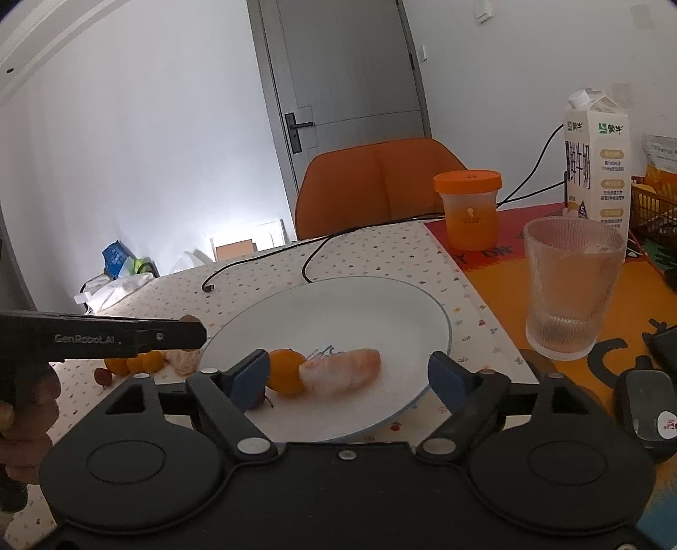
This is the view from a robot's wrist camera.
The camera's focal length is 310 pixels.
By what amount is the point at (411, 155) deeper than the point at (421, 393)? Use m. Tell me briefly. Something like 0.612m.
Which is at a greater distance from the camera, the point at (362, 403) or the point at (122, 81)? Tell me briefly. The farther one is the point at (122, 81).
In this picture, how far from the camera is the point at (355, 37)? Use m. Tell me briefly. It's about 1.386m away.
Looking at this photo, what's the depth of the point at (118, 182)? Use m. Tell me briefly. The camera is 1.555m from the point at (118, 182).
